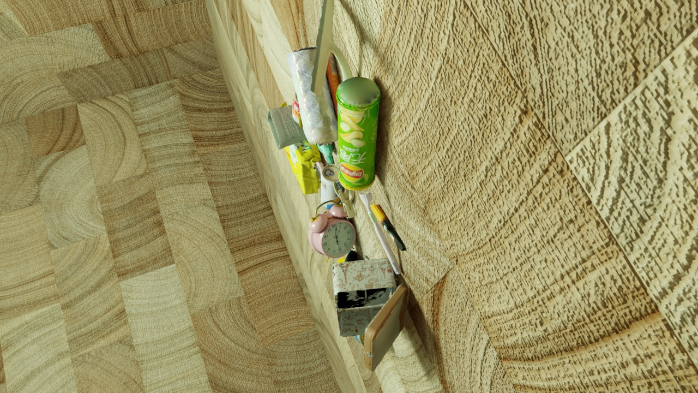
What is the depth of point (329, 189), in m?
1.21
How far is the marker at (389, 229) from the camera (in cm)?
96.6
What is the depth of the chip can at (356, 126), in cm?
86.6
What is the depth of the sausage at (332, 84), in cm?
98.7
